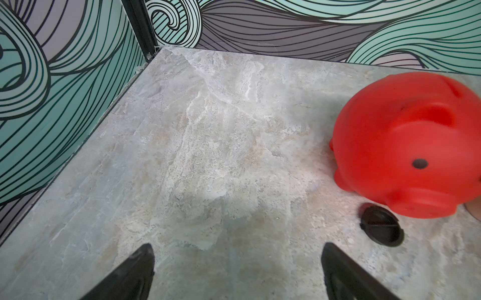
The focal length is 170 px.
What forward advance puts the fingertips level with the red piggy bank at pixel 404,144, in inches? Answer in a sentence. The remaining forward travel before the fingers are even with the red piggy bank at pixel 404,144 is 1.7 in.
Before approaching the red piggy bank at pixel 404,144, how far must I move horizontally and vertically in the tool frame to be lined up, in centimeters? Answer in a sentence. Aligning the claw with the red piggy bank at pixel 404,144 in the end effector's frame takes 11.6 cm to the right and 4.1 cm up.
